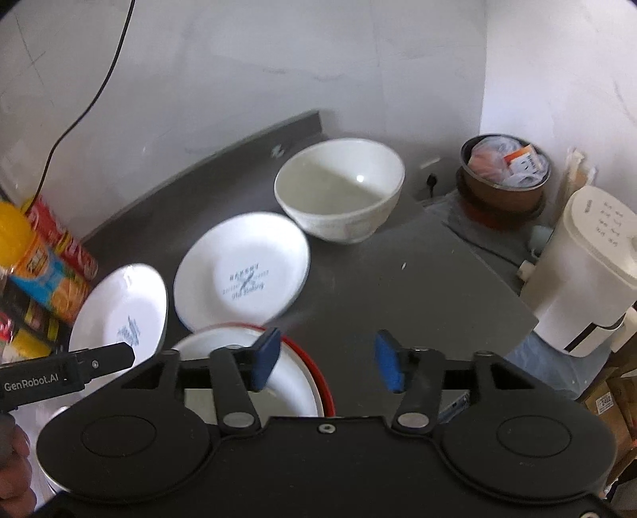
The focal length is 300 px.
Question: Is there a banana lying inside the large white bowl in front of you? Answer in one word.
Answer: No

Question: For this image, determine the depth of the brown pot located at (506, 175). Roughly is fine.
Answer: approximately 22 in

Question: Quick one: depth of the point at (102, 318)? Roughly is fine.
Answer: approximately 14 in

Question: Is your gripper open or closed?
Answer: Your gripper is open.

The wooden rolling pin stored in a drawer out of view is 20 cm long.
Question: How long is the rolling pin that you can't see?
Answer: The rolling pin is 20 cm long.

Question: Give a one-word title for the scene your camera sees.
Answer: Kitchen

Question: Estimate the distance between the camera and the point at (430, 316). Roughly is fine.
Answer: approximately 11 in

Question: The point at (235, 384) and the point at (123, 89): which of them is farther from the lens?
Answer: the point at (123, 89)

